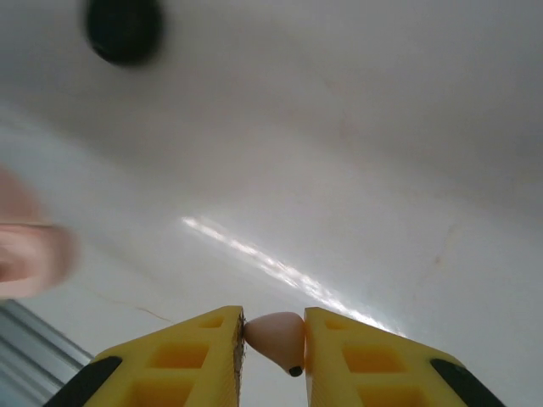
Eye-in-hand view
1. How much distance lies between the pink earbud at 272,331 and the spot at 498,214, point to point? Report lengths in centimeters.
13.6 centimeters
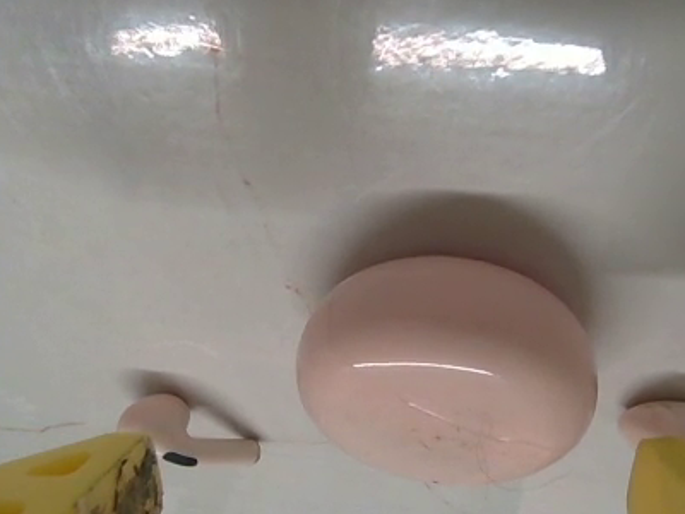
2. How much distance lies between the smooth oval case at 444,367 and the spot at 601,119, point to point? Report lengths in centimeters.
4.1 centimeters
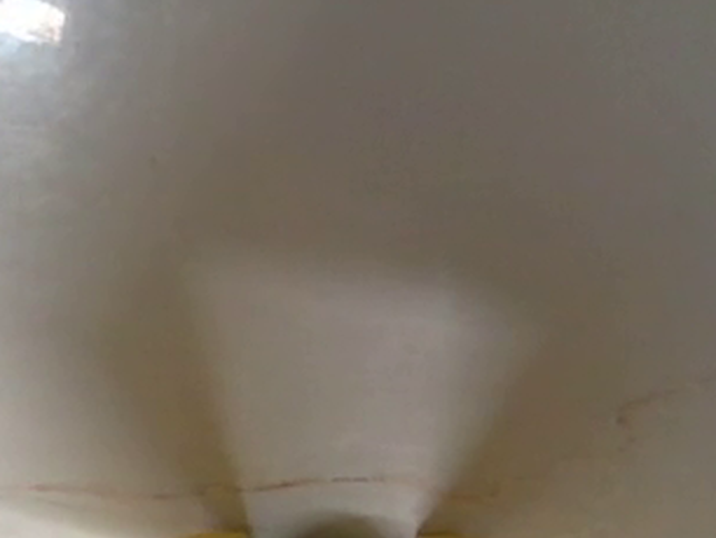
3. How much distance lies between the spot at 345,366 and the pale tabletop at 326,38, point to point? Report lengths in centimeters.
2.9 centimeters
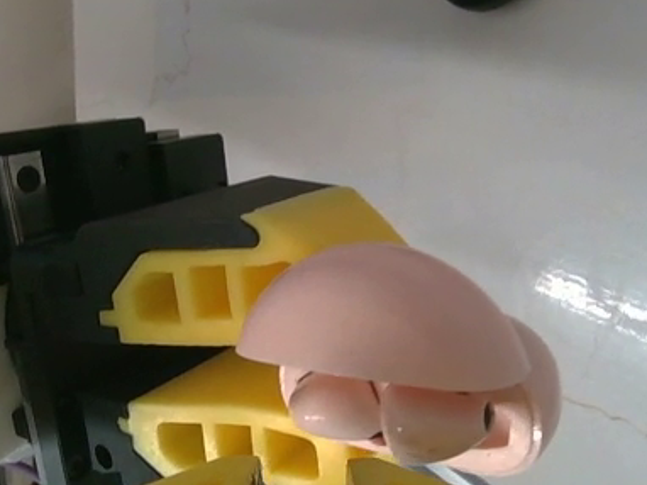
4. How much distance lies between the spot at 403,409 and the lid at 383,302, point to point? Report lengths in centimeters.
1.9 centimeters
